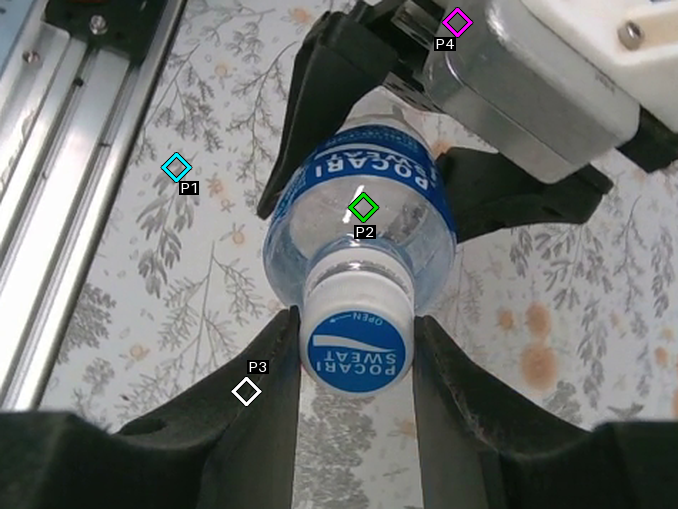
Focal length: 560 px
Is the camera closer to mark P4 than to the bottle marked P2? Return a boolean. True
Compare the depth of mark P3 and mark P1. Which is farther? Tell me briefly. The more distant is mark P1.
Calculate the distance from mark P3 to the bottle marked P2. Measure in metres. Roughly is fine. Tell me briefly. Straight line: 0.09 m.
